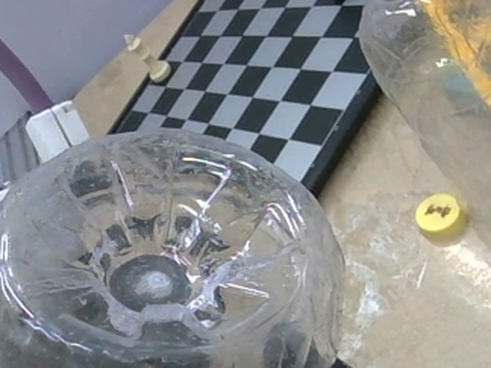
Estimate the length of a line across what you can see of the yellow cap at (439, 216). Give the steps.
True size ≈ 3.1 cm
Opposite edges: (430, 197), (451, 239)
Size in pixels = √((451 − 430)² + (239 − 197)²) = 47 px
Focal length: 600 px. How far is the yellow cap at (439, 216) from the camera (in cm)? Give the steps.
Distance from the camera = focal length × true size ÷ size in pixels = 600 × 3.1 ÷ 47 = 39.6 cm
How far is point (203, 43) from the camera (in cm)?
65.8
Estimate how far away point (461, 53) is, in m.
0.258
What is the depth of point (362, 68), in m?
0.481
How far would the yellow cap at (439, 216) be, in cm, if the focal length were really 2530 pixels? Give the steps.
Distance from the camera = focal length × true size ÷ size in pixels = 2530 × 3.1 ÷ 47 = 166.9 cm
